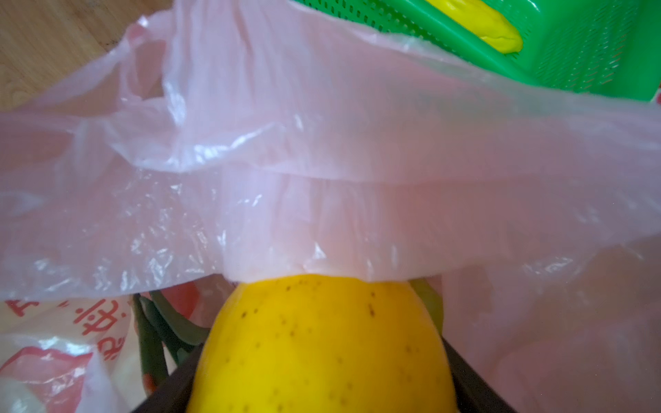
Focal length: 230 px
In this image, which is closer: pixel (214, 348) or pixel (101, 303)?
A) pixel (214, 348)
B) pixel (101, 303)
A
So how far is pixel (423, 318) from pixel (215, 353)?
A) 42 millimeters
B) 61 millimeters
B
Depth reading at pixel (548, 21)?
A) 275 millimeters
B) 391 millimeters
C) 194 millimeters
A
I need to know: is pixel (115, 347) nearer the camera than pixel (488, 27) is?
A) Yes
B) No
A
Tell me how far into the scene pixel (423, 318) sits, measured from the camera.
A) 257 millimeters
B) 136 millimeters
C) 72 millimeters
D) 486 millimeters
C
